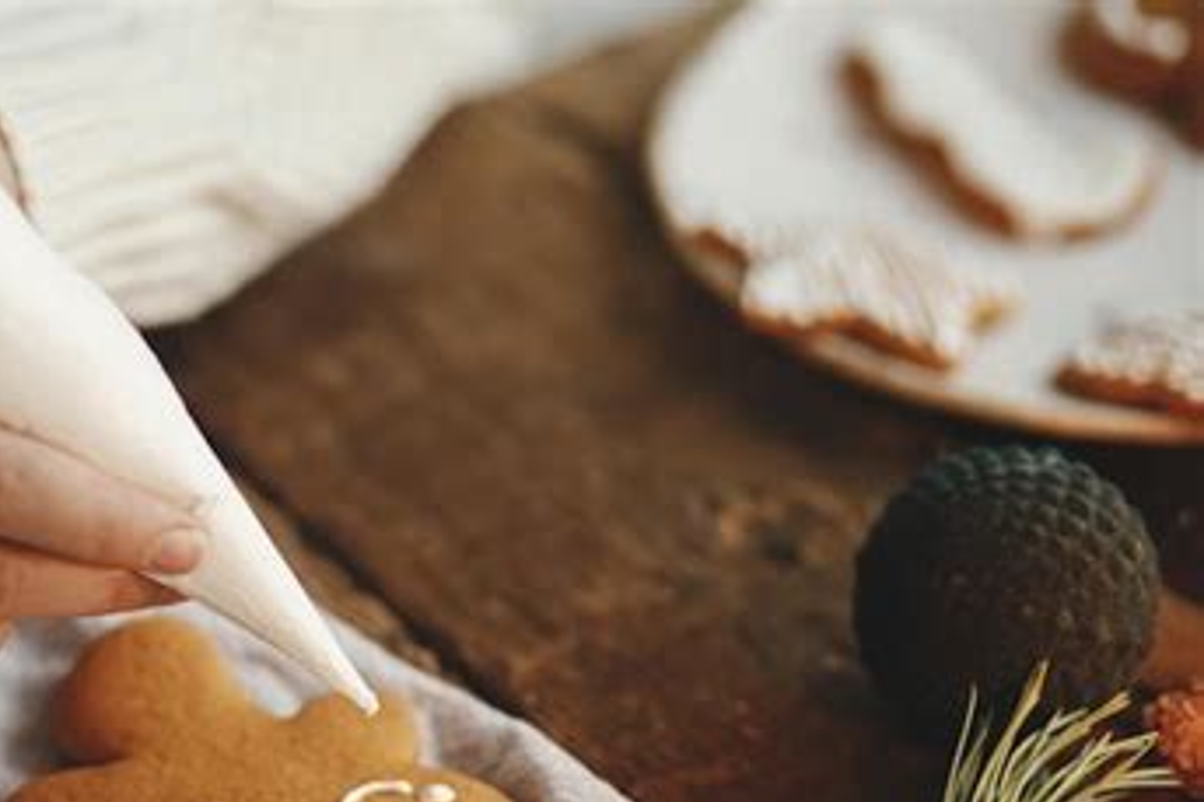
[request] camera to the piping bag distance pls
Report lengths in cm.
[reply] 56.2
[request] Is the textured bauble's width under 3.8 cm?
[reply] Nope
